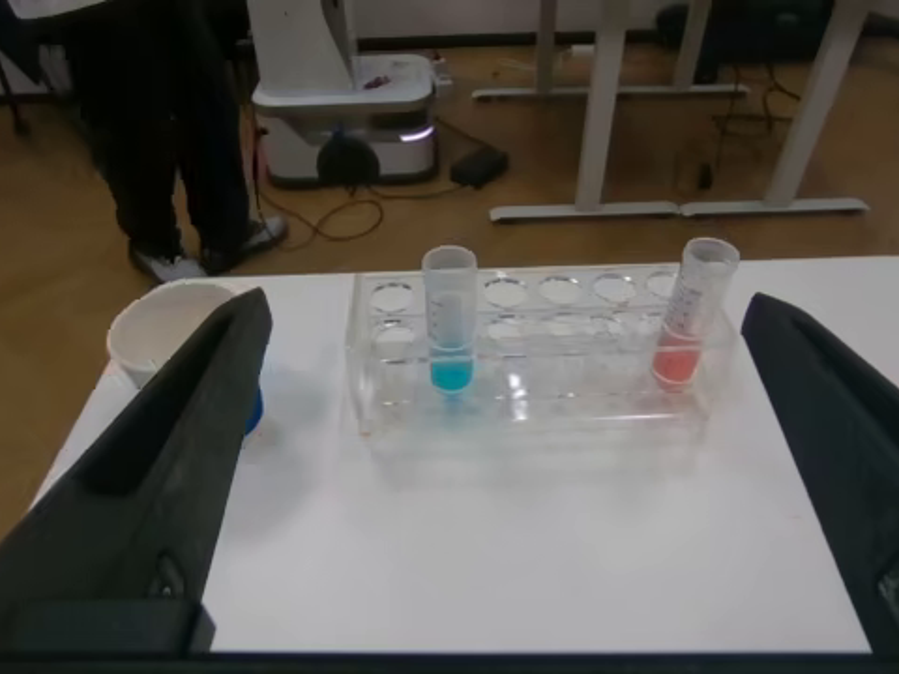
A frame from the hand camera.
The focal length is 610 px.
Compute the depth of the cyan-liquid tube located at (452, 263) in camera coordinates.
Answer: 34.6 centimetres or so.
How broad is the cyan-liquid tube located at (452, 263)?
Answer: 2.7 centimetres or so.
